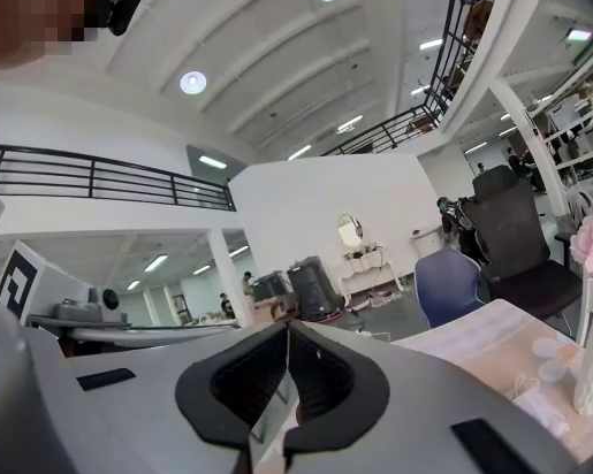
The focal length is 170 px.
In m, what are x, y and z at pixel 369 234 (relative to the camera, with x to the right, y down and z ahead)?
(1.218, -0.048, 2.820)

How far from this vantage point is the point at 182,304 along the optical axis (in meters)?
5.732

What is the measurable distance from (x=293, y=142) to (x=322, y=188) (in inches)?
167.41

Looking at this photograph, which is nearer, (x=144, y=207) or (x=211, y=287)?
(x=144, y=207)

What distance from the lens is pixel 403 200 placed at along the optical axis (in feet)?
8.640

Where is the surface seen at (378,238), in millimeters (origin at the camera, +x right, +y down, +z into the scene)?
(1358, 29, 2764)

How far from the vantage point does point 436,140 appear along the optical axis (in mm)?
3283

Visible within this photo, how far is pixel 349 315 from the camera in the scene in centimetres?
238.1

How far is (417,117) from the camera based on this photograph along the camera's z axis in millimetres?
3535

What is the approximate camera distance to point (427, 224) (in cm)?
246.9

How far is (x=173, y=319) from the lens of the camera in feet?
17.070

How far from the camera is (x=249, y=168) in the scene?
360.8 cm

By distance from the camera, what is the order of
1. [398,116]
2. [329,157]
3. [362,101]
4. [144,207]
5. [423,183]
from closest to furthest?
[144,207]
[423,183]
[329,157]
[398,116]
[362,101]

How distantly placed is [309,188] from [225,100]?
3.538m

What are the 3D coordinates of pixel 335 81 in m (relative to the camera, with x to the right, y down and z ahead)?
(1.243, -4.698, 4.164)

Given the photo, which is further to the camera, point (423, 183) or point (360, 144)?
point (360, 144)

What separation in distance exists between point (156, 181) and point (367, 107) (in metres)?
7.113

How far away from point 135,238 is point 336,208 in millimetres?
3425

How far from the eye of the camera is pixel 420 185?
8.296 ft

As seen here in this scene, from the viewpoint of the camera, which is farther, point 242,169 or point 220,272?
point 242,169

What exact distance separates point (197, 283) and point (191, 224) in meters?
4.430

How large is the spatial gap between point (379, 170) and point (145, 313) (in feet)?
25.688

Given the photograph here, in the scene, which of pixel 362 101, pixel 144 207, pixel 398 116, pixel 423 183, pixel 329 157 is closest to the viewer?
pixel 144 207
